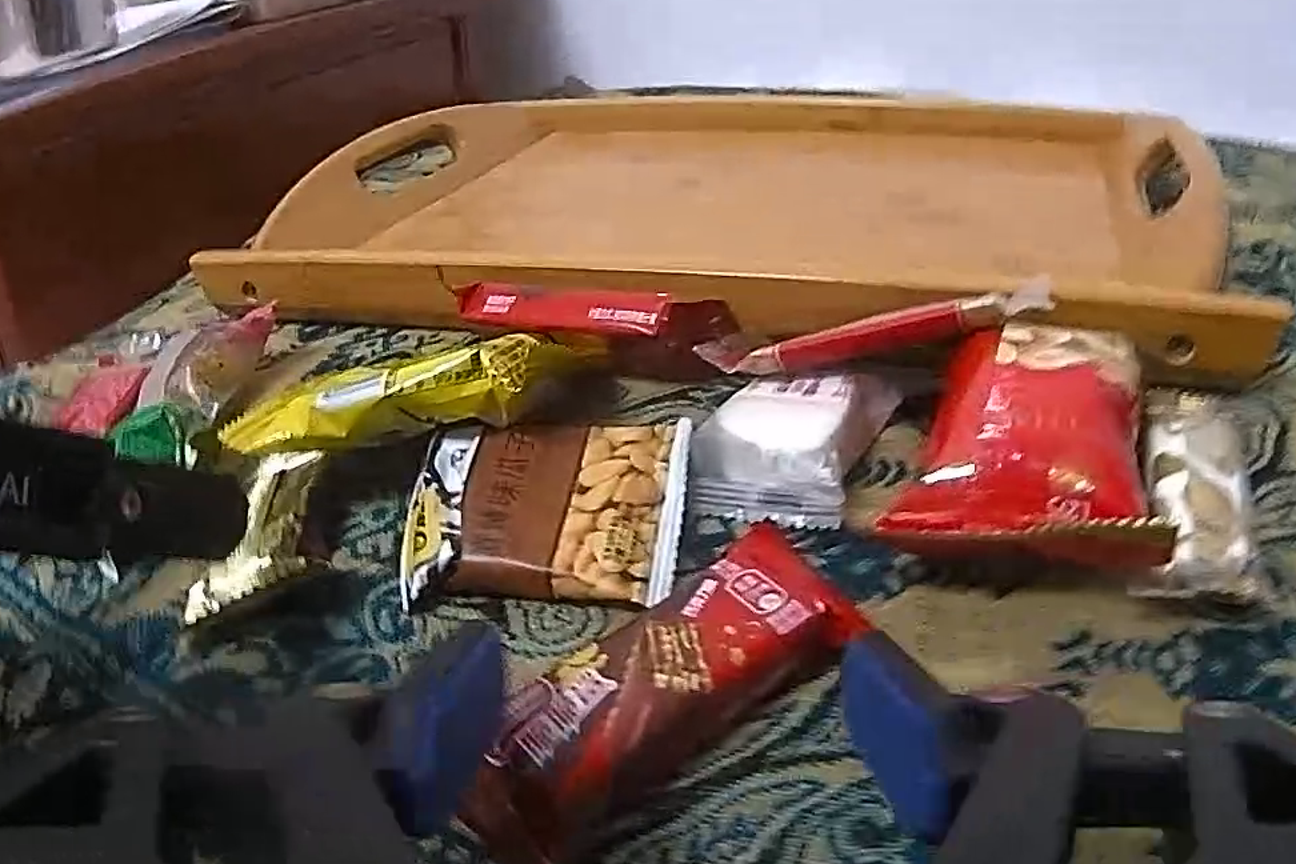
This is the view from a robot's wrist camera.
[request] Hit the red bag at x=1028, y=459 sideways toward the farthest side edge of the frame. Which way is that, left or right?
[reply] left
[request] If the wrist turned the camera away from the red bag at x=1028, y=459, would it be turning right or left?
[reply] left
